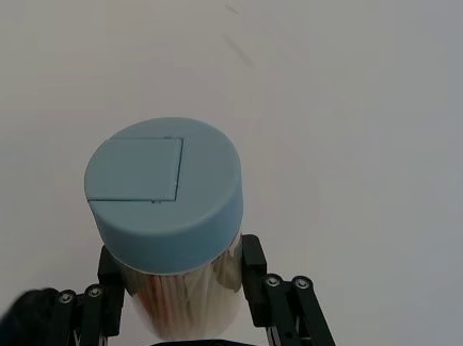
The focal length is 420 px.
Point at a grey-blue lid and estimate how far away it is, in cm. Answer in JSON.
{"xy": [163, 186], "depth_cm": 11.8}
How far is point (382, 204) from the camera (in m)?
0.309
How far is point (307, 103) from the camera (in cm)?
33.1
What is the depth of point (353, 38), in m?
0.323
